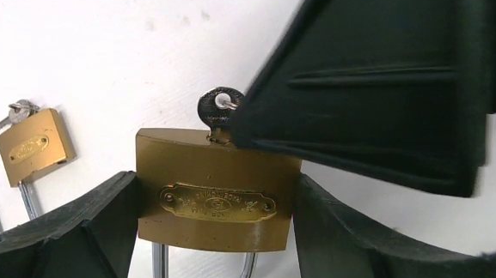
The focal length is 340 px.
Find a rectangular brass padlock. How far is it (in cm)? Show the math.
Location: (35, 146)
Endpoints: (2, 159), (67, 133)
Span in the image = √((67 - 2)² + (159 - 133)²) = 70 px
Physical span ≈ 5.7 cm
Depth = focal length × physical span / span in the image = 340 × 5.7 / 70 = 27.7 cm
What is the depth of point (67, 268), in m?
0.081
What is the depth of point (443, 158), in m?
0.074
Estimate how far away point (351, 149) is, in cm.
9.3
